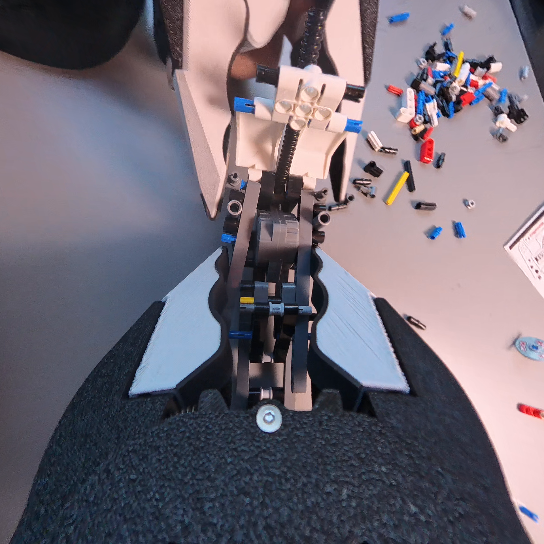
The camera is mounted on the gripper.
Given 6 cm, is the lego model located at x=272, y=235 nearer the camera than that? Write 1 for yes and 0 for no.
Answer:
0
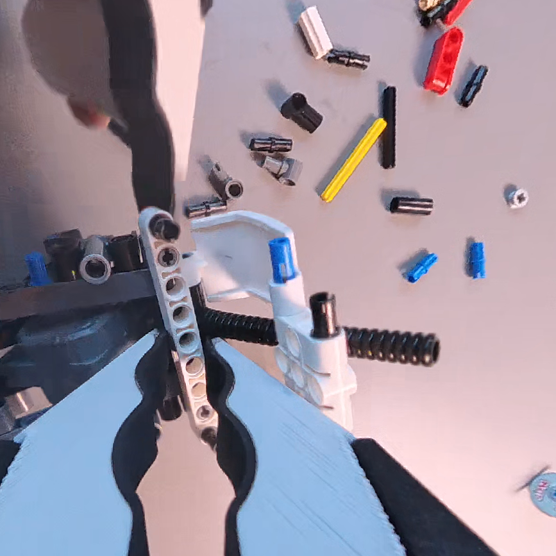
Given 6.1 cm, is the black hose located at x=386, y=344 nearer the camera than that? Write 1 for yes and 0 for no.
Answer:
0
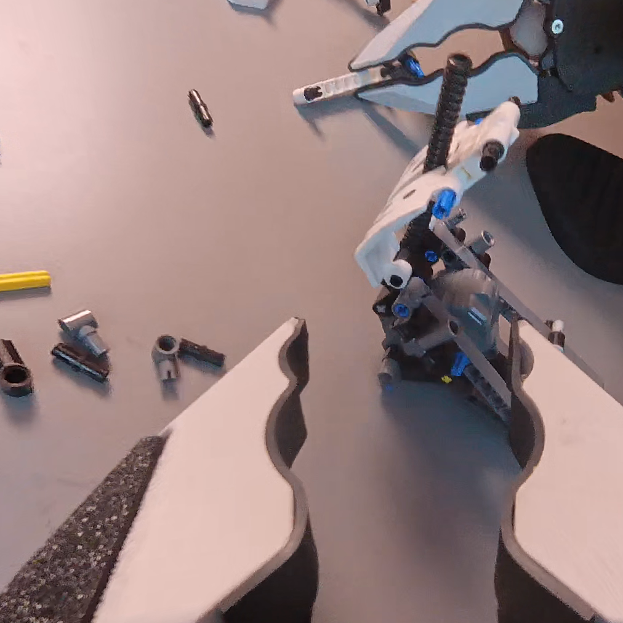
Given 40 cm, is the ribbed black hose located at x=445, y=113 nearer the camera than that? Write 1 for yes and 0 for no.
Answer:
1
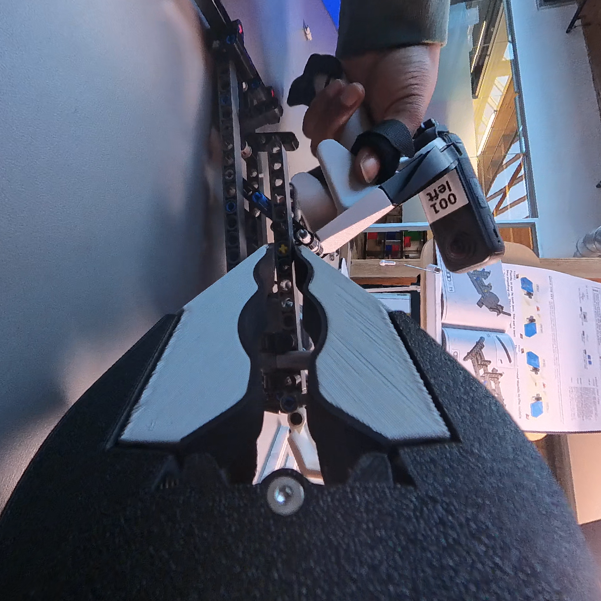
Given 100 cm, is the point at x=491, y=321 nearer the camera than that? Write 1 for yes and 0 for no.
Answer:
1
